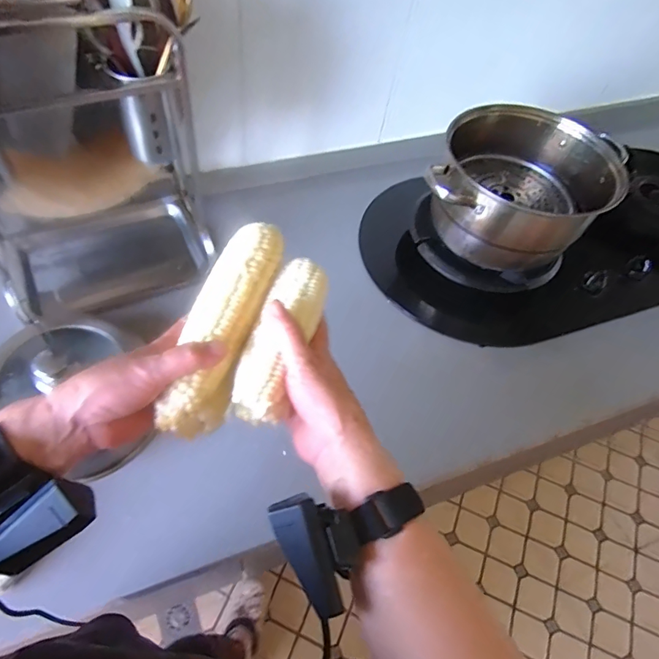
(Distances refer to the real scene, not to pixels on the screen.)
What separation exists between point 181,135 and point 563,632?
1500mm

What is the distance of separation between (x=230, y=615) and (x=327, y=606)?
3.435 feet

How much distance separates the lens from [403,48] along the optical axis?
0.884m

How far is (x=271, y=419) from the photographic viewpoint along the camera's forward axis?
343 mm

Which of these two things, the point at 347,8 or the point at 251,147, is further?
the point at 251,147

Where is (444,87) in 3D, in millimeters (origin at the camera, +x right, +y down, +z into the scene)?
(229, -487, 987)

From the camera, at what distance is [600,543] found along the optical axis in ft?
4.466

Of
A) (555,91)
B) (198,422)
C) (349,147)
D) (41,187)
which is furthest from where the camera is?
(555,91)

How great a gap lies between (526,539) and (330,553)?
1.351 meters

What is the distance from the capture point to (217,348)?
0.305 metres

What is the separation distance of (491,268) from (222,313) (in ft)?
1.966

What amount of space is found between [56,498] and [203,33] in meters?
0.717

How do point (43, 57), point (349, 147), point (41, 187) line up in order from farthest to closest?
point (349, 147)
point (41, 187)
point (43, 57)

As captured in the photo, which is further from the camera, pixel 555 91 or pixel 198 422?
pixel 555 91

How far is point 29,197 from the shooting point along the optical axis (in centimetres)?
65.9

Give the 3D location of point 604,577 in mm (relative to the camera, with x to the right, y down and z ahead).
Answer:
(801, 738, 1309)

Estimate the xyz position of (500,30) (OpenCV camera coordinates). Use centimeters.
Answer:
(31.8, -56.1, 93.9)

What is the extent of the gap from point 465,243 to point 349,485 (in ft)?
1.877

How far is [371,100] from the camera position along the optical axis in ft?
3.070

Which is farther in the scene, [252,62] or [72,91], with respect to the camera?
[252,62]

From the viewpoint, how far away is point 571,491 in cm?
143.9

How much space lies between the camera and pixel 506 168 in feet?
2.767

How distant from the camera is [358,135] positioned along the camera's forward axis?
0.982 metres
